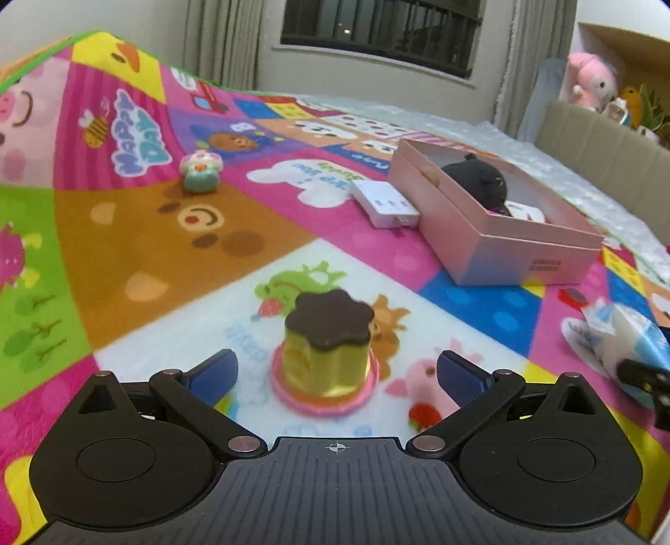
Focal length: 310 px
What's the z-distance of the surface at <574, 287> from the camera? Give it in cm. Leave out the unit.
27.7
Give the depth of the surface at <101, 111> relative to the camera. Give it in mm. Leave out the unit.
261
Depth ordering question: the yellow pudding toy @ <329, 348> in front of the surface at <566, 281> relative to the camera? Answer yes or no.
yes
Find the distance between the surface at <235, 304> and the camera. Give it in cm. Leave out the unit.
19.4
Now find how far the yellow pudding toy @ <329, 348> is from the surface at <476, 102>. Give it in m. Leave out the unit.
2.501
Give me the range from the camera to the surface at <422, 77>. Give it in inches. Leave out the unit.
72.3
